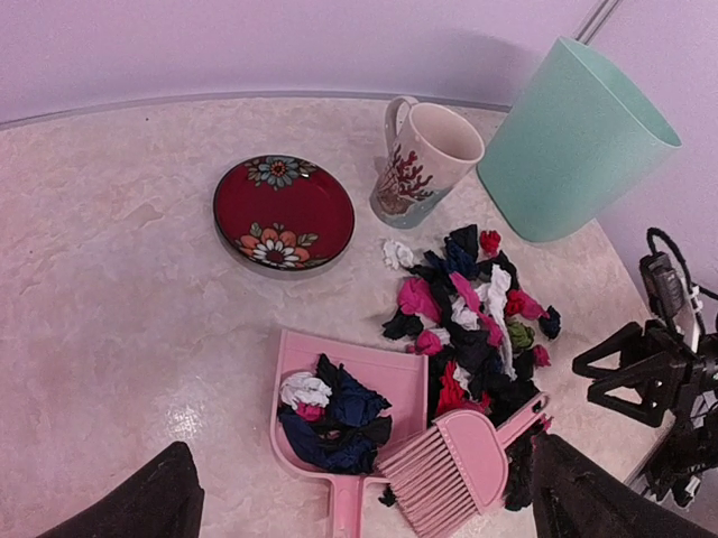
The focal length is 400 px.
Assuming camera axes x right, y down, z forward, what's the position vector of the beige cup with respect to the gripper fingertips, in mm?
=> (56, -135, 339)
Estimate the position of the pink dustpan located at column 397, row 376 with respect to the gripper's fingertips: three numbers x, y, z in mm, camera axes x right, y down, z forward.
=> (34, 51, 275)
